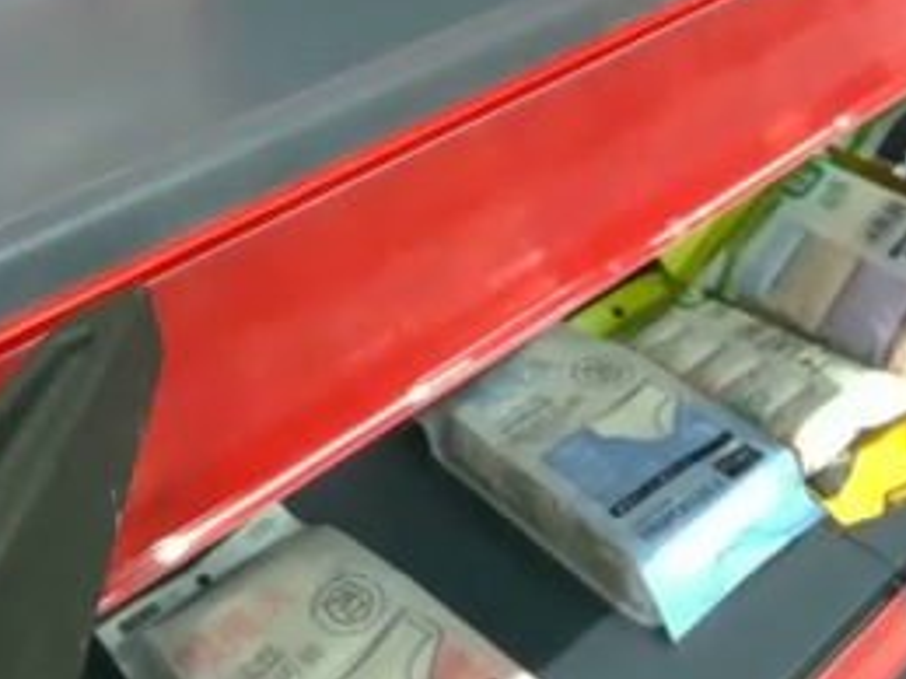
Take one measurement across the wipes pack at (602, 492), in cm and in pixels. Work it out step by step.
Physical span ≈ 12.4 cm
Endpoints: (553, 551), (688, 390)
Span in pixels = √((688 - 553)² + (551 - 390)²) = 210 px
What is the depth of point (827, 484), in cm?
64.9
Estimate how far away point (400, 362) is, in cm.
18.5
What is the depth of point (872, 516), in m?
0.652
